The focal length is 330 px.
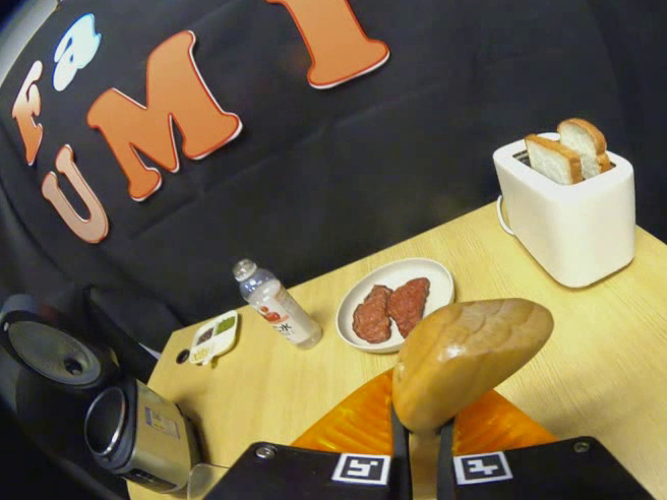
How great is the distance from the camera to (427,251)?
22.99 inches

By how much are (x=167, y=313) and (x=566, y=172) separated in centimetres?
108.3

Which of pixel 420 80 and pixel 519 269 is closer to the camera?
pixel 519 269

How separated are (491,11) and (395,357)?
2.303 ft

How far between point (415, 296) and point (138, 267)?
0.78m

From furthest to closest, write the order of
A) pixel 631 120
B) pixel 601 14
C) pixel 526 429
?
1. pixel 631 120
2. pixel 601 14
3. pixel 526 429

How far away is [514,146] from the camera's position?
409 millimetres

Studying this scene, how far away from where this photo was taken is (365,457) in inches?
2.77

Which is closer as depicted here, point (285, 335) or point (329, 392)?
point (329, 392)

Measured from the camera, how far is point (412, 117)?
0.56 meters

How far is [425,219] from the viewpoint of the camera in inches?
26.91

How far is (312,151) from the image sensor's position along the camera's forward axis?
0.61 m

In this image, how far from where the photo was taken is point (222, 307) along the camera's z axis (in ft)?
2.95

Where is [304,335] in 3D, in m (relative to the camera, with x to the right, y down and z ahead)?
(-0.052, 0.157, 0.515)

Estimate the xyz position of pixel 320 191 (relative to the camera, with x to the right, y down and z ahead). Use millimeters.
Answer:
(-29, -134, 663)

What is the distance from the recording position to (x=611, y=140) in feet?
1.65

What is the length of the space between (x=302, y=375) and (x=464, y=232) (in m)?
0.41

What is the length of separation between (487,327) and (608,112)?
2.532 ft

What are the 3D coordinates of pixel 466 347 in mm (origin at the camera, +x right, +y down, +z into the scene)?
(31, 28, 72)

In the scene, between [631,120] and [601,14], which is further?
[631,120]

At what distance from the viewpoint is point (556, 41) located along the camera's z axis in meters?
0.41

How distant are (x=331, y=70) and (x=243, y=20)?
22.4cm

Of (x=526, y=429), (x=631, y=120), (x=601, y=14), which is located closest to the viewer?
(x=526, y=429)
